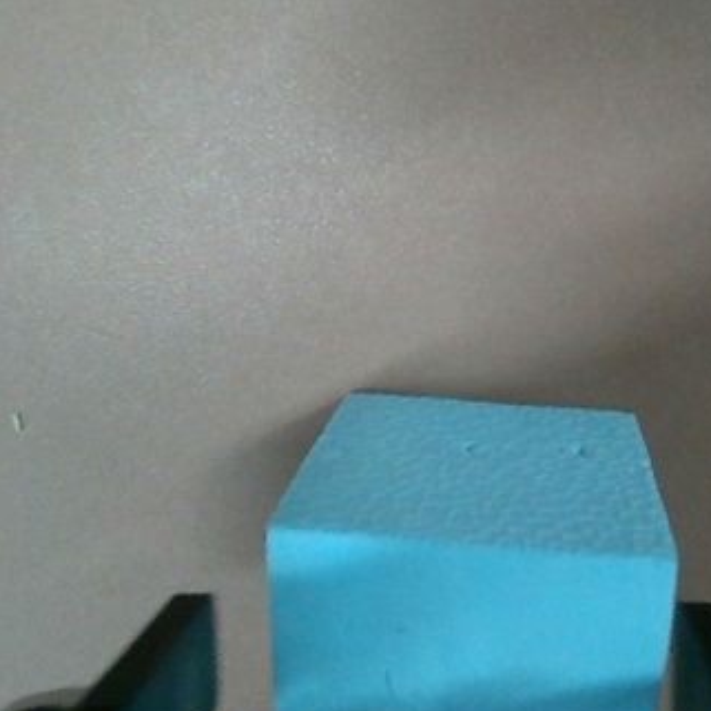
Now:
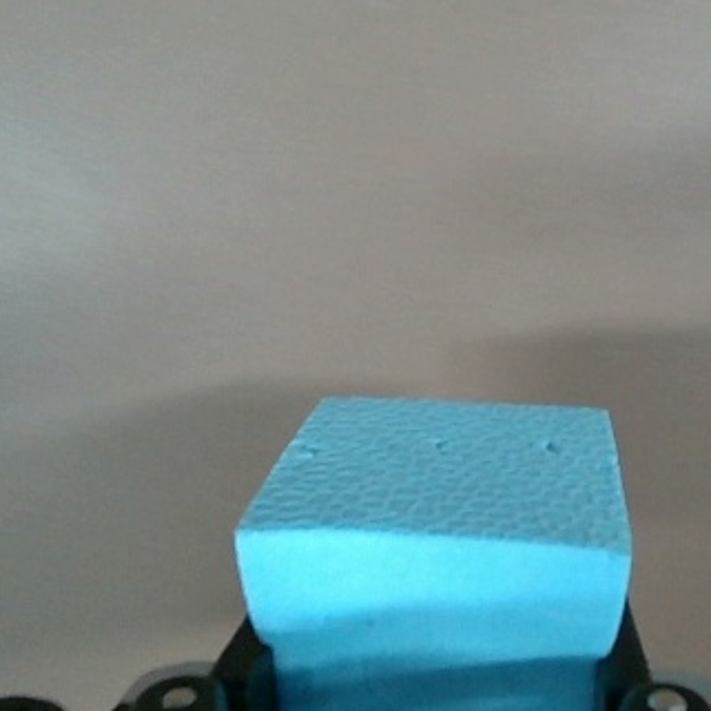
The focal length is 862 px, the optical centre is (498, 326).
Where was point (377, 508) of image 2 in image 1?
moved
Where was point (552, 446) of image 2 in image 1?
moved
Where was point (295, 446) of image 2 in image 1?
moved
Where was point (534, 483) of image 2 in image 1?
moved
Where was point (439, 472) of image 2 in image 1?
moved
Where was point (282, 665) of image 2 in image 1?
on the gripper
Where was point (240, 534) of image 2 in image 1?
moved
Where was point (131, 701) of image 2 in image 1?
on the gripper
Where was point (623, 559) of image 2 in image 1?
moved
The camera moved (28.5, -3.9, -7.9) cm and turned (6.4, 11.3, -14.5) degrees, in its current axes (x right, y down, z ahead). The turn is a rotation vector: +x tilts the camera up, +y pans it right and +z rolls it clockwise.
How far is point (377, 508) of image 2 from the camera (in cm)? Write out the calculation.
In image 1: it moved, so can't triangulate
Depth by eye ≈ 13.3 cm
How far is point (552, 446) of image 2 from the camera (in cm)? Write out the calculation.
In image 1: it moved, so can't triangulate
Depth by eye ≈ 15.8 cm
